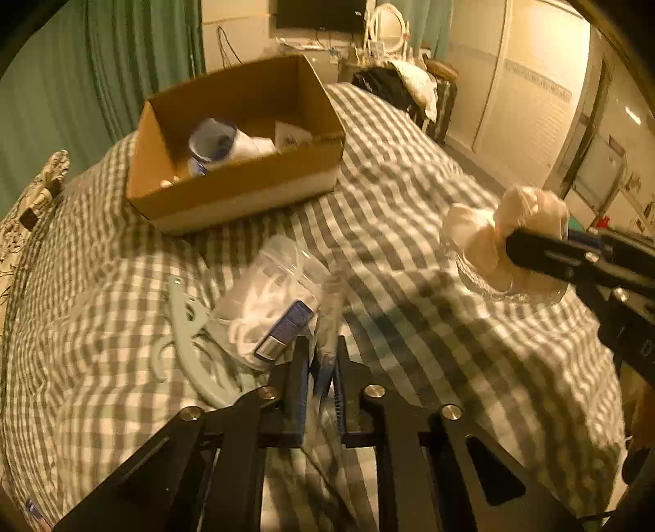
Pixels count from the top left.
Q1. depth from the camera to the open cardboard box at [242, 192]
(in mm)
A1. 220 mm

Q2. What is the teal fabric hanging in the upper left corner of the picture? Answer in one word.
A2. Curtain

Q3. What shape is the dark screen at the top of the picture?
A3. Rectangular

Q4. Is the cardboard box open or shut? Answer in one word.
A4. Open

